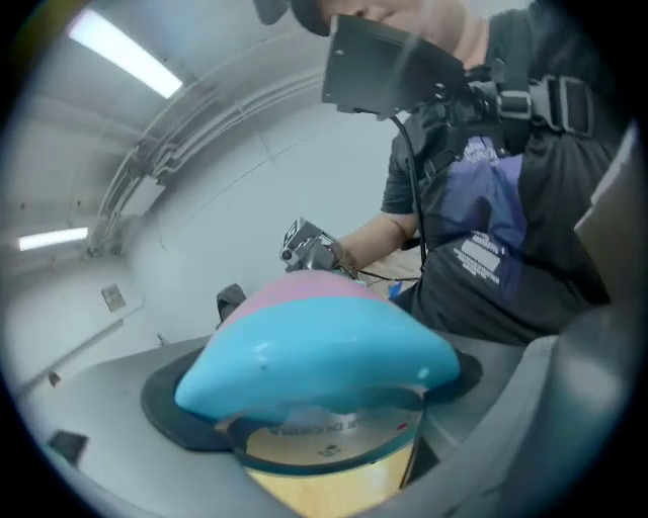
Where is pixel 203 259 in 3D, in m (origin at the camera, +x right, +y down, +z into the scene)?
(-2.301, 0.055, 2.509)

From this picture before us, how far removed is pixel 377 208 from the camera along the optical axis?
250.1 centimetres

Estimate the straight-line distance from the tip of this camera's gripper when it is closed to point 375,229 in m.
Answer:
0.30

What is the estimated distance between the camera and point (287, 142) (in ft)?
7.17

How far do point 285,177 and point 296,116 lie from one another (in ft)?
3.77

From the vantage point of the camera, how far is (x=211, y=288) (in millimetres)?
2633

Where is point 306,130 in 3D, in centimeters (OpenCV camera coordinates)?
(-28.4, -214.4, 215.2)

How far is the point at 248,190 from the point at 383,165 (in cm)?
234.5

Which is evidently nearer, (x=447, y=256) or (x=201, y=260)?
(x=447, y=256)

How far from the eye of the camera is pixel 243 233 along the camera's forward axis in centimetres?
246.8

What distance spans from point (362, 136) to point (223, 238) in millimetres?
3044

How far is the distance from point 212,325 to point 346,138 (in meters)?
4.58

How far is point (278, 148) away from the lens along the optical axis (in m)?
2.20

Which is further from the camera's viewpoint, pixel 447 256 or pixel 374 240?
pixel 374 240

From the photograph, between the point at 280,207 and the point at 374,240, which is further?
the point at 280,207

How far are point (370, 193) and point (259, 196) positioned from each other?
1.86 m

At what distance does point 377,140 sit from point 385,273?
2295 mm

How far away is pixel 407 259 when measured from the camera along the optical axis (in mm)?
2073

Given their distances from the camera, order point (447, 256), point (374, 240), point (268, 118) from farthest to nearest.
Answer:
point (268, 118)
point (374, 240)
point (447, 256)

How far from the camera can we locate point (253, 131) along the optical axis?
82.56 inches

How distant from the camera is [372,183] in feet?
7.88

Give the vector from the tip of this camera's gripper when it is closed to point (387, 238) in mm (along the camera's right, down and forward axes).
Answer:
(149, -99, 249)

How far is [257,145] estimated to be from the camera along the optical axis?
7.104 feet

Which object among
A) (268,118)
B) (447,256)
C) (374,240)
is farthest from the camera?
(268,118)

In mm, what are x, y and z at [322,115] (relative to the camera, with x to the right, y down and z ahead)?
(-11, -2435, 2098)

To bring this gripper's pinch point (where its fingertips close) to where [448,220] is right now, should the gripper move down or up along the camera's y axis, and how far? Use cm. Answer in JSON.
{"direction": "up", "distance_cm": 10.8}

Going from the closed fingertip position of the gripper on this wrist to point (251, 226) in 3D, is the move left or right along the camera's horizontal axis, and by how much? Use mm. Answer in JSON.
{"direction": "left", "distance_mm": 1227}
